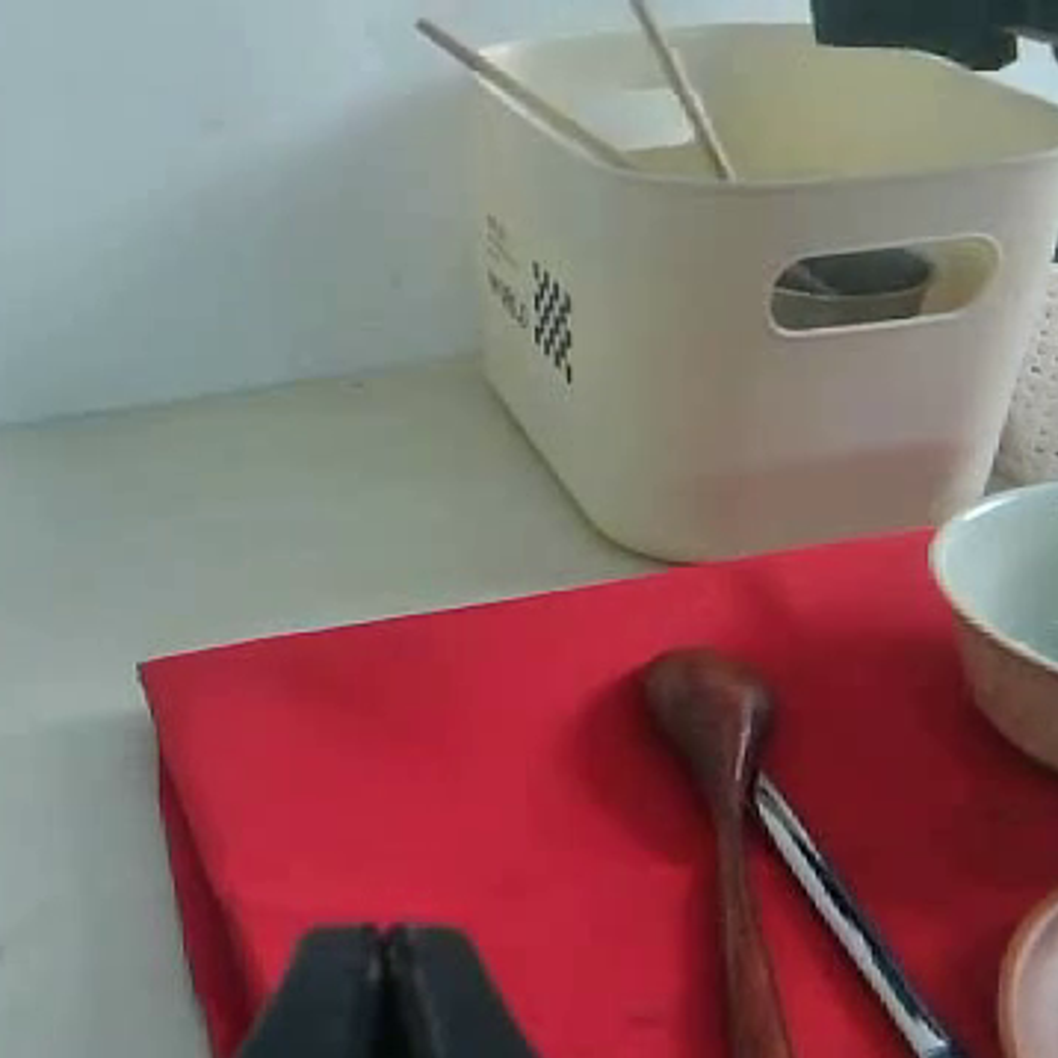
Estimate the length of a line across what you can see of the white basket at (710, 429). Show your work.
Actual size ≈ 22.4 cm
Opposite edges: (483, 294), (1038, 294)
Size in pixels = 1038 - 483 = 555 px
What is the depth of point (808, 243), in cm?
45.3
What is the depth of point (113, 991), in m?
0.37
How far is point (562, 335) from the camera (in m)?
0.54
